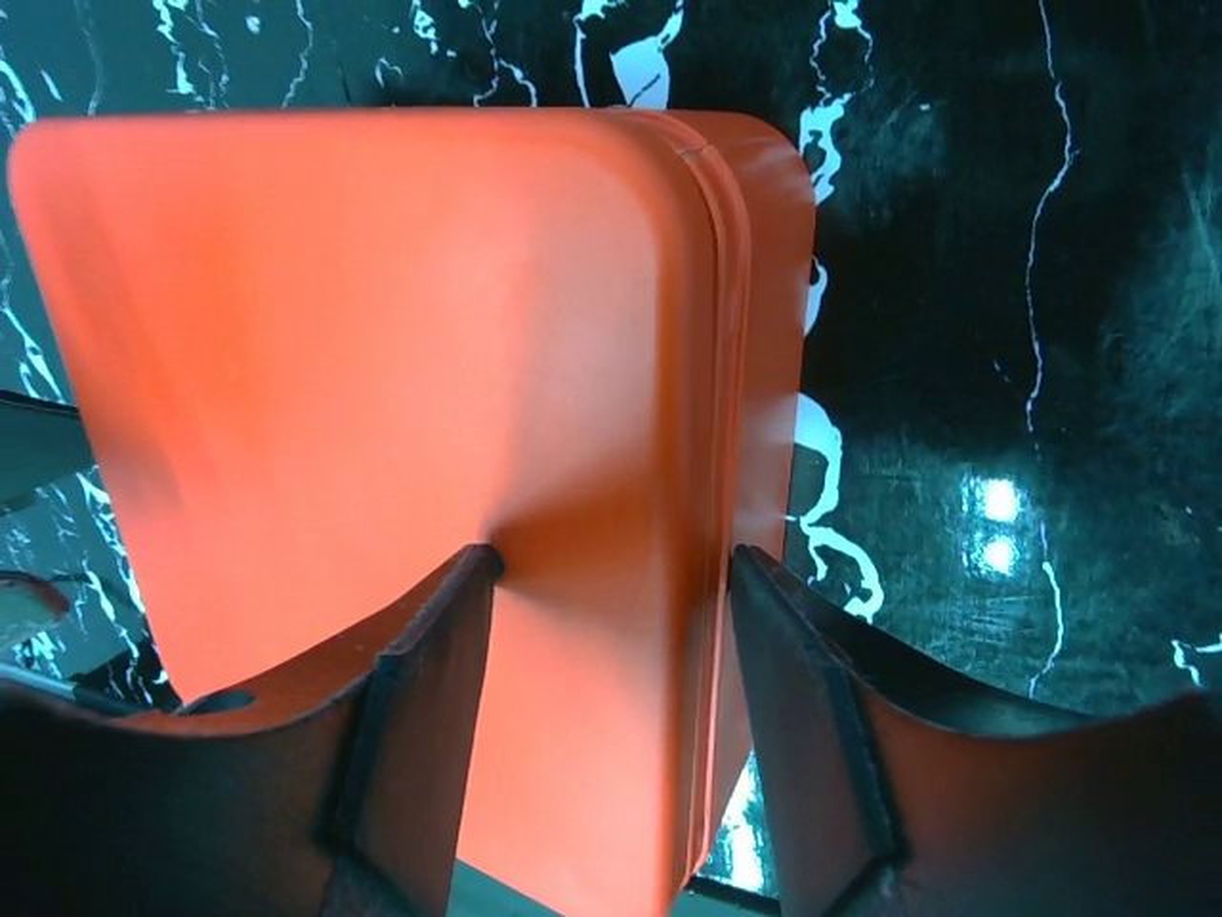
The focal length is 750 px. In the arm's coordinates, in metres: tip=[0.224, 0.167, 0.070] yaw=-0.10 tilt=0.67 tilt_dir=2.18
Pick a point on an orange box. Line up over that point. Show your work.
Orange box: at (367, 342)
Where the gripper would land: (609, 564)
Error right in the image ≈ -0.045 m
Error up in the image ≈ 0.043 m
Image right, in the arm's axes = (cos(yaw), sin(yaw)) = (cos(-0.10), sin(-0.10)) = (0.995, -0.100)
Image up, in the arm's axes = (-sin(yaw), cos(yaw)) = (0.100, 0.995)
Move = error right * image right + error up * image up = -0.045 * (0.995, -0.100) + 0.043 * (0.100, 0.995) = (-0.040, 0.047) m
Target = tip + move = (0.224, 0.167) + (-0.040, 0.047) = (0.184, 0.214) m
Length of the move = sqrt((-0.040)^2 + 0.047^2) = 0.062 m
Lined up already (within 0.02 m)? 0.062 >= 0.02, so no
